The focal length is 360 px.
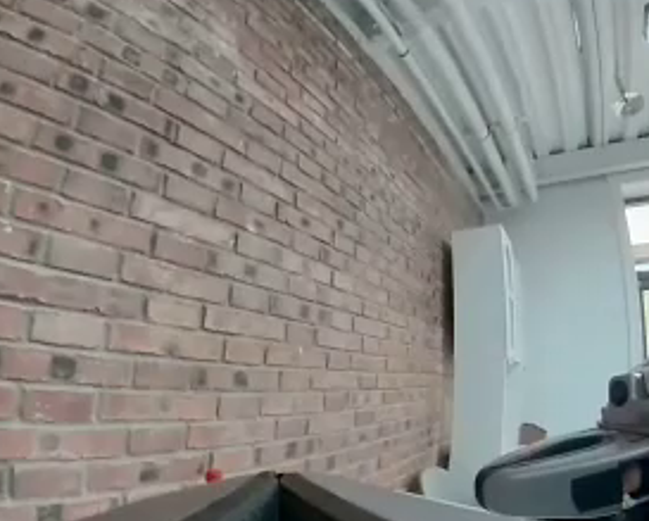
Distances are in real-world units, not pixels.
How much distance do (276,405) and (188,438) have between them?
247 millimetres

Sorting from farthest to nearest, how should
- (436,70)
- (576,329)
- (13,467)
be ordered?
(576,329) → (436,70) → (13,467)

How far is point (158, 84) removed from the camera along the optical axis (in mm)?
649

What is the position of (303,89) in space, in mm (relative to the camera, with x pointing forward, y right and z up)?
(1070, -56, 530)

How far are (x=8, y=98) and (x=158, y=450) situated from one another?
2.112 ft

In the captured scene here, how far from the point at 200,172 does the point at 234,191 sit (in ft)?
0.305

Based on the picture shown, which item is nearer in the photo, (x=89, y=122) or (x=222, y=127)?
(x=89, y=122)

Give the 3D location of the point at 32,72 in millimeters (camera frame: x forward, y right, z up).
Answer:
(443, -460, 325)

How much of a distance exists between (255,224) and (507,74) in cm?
214.8

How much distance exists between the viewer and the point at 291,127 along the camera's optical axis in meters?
0.988

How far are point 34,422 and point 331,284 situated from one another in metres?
0.807

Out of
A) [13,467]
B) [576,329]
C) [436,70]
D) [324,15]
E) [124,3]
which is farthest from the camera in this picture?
[576,329]

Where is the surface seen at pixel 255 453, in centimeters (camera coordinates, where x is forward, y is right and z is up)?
(71.6, -14.5, -42.8)

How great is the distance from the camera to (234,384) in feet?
2.297

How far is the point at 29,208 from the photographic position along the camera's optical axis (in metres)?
0.429

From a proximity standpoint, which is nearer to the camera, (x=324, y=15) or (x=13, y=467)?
(x=13, y=467)

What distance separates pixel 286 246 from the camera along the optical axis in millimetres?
901

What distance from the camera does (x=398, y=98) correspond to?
177.7cm

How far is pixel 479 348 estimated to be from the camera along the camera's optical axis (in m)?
1.703

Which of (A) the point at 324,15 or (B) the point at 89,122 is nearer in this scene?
(B) the point at 89,122

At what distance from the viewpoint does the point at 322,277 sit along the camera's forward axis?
1005mm

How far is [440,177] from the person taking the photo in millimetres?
2166

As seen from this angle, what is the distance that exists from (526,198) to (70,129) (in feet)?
10.913
